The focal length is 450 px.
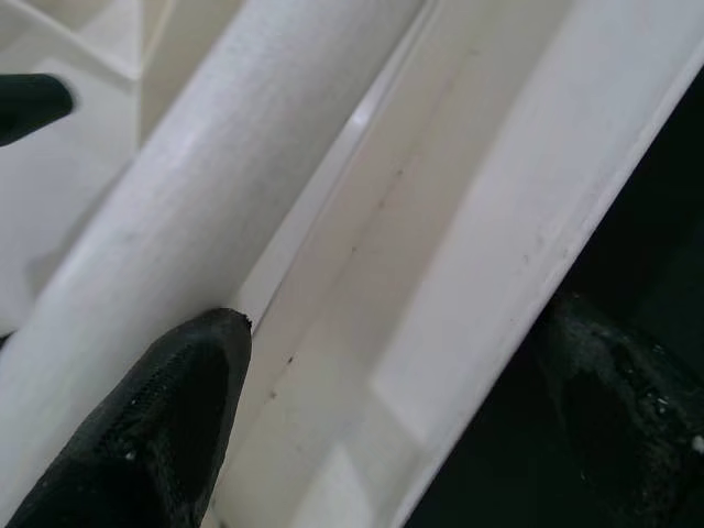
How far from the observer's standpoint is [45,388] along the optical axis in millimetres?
88

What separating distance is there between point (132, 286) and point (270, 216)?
29 millimetres

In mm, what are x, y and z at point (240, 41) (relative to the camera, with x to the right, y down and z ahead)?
(-21, -41, 83)

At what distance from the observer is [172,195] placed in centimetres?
8.2

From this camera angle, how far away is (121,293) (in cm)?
8.1

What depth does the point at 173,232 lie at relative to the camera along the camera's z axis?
0.268 ft

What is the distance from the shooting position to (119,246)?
8.0cm

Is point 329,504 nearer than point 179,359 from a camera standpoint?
No

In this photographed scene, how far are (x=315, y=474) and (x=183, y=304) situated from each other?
10.8 centimetres

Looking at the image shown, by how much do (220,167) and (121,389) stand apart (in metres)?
0.042

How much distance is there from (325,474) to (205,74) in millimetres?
140

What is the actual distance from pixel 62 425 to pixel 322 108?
0.082m

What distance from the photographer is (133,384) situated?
0.233ft

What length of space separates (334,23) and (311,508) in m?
0.157

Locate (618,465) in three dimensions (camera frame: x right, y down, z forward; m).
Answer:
(0.043, 0.033, 0.071)

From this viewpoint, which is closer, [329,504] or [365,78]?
[365,78]

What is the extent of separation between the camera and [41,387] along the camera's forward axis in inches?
3.48

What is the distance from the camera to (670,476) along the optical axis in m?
0.061

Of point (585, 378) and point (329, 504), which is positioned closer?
point (585, 378)

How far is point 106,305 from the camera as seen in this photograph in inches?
3.24

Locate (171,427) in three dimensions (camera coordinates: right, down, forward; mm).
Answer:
(-27, 25, 67)
